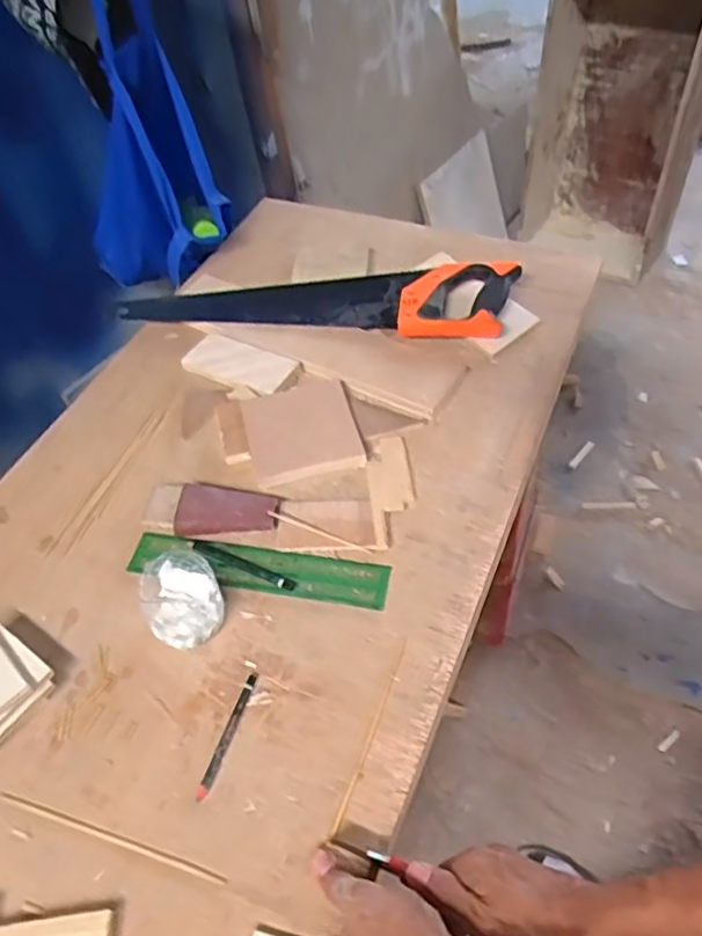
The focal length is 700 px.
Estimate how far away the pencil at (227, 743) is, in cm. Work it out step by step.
Edge pixels: (255, 672), (198, 801)
Real span across the line of sight ~ 11.5 cm
Apparent span = sqrt((255 - 198)**2 + (801 - 672)**2) = 141 px
Depth = focal length * real span / apparent span = 700 * 11.5 / 141 = 57.1 cm
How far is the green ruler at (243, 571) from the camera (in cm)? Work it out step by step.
Edge pixels: (135, 550), (388, 590)
Real span across the line of sight ~ 24.5 cm
Apparent span = sqrt((388 - 135)**2 + (590 - 550)**2) = 256 px
Depth = focal length * real span / apparent span = 700 * 24.5 / 256 = 67.0 cm
